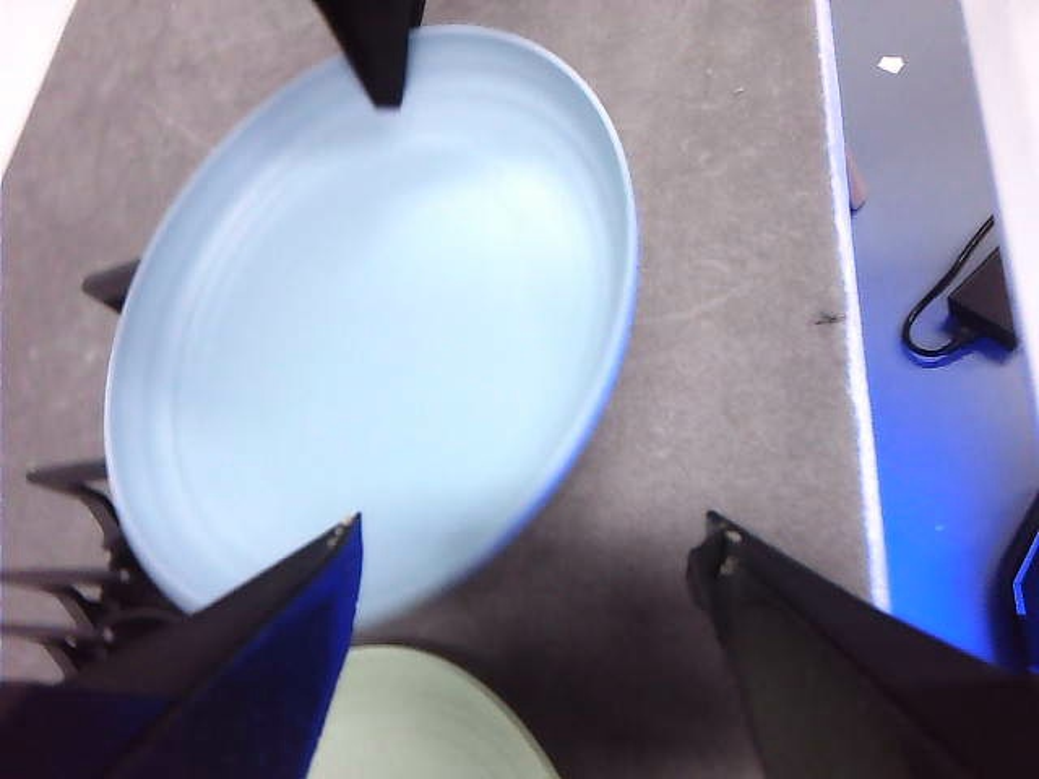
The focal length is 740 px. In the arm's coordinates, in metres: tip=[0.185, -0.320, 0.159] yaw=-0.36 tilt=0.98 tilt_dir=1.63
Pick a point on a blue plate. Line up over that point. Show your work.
Blue plate: pixel (377, 320)
Where the gripper would land: (770, 654)
Error right in the image ≈ -0.087 m
Error up in the image ≈ 0.104 m
Image right, in the arm's axes = (cos(yaw), sin(yaw)) = (cos(-0.36), sin(-0.36)) = (0.936, -0.352)
Image up, in the arm's axes = (-sin(yaw), cos(yaw)) = (0.352, 0.936)
Move = error right × image right + error up × image up = -0.087 × (0.936, -0.352) + 0.104 × (0.352, 0.936) = (-0.045, 0.128) m
Goal = tip + move = (0.185, -0.320) + (-0.045, 0.128) = (0.140, -0.192) m
Length of the move = √((-0.045)² + 0.128²) = 0.136 m
Already lined up (within 0.02 m)? 0.136 ≥ 0.02, so no
